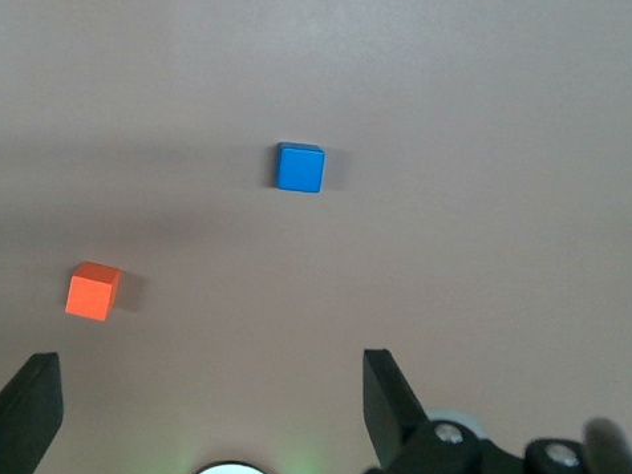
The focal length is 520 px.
If the end effector should aim straight at the blue block at (x=300, y=159), what in-plane move is needed in cm?
Answer: 7.7 centimetres to the right, 2.4 centimetres up
How far away from the viewer does the blue block at (x=300, y=159) sit in cm?
Answer: 58.9 centimetres
